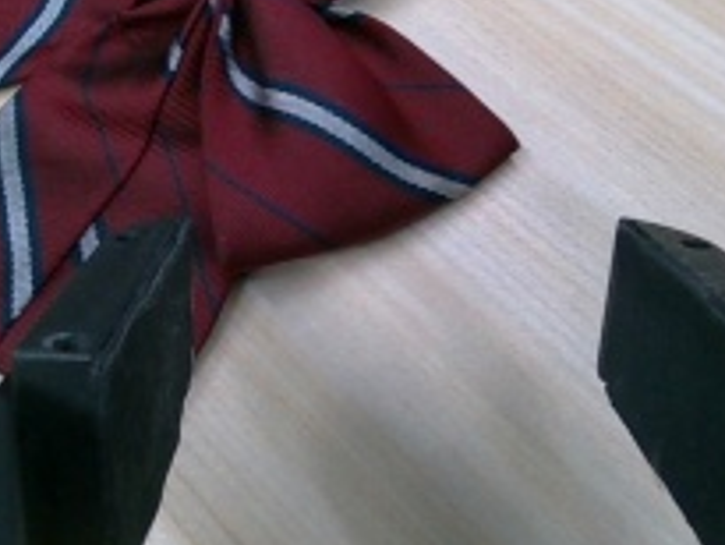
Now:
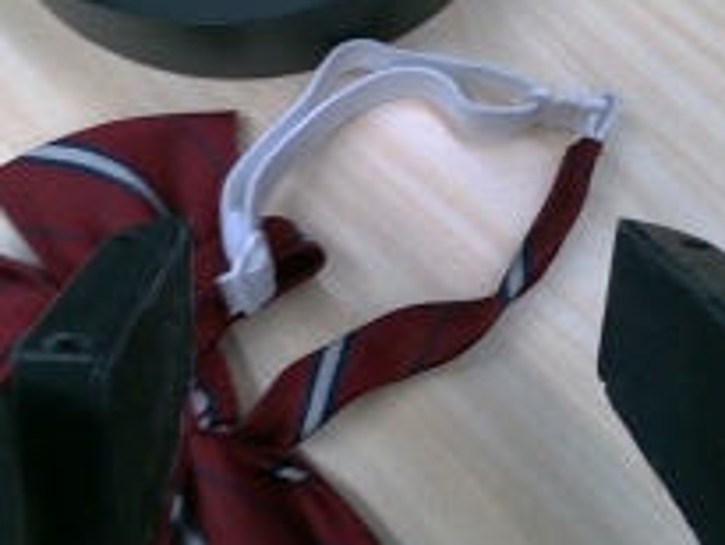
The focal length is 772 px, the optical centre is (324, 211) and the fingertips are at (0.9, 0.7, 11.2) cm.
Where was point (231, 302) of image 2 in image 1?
out of view
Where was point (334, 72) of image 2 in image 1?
out of view
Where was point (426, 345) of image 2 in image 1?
out of view
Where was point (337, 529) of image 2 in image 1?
[398, 65]
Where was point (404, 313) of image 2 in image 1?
out of view
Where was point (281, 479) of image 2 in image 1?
[332, 15]
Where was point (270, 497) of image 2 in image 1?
[324, 24]
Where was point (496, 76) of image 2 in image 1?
out of view
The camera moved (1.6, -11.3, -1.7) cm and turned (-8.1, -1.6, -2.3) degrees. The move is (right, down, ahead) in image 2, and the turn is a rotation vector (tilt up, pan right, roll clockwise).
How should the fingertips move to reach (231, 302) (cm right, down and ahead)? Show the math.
Same point in image 1: out of view, so can't triangulate
Depth by eye ≈ 15.2 cm
Right of the camera = (x − centre x) × depth / focal length = (231 − 324) × 15.2 / 772 = -1.8 cm
Down from the camera = (y − centre y) × depth / focal length = (302 − 211) × 15.2 / 772 = 1.8 cm
Offset = (right, down, depth) − fingertips = (-1.8, 1.8, 15.2) − (0.9, 0.7, 11.2) = (-2.7, 1.1, 4.0) cm
Would closing now pinch that exact spot? no
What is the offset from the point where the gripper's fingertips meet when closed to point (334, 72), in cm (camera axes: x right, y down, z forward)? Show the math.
Same point in image 1: out of view, so can't triangulate
Depth by eye ≈ 18.2 cm
Right of the camera = (x − centre x) × depth / focal length = (334 − 324) × 18.2 / 772 = 0.2 cm
Down from the camera = (y − centre y) × depth / focal length = (72 − 211) × 18.2 / 772 = -3.3 cm
Offset = (right, down, depth) − fingertips = (0.2, -3.3, 18.2) − (0.9, 0.7, 11.2) = (-0.7, -4.0, 7.0) cm
Would closing now pinch that exact spot? no
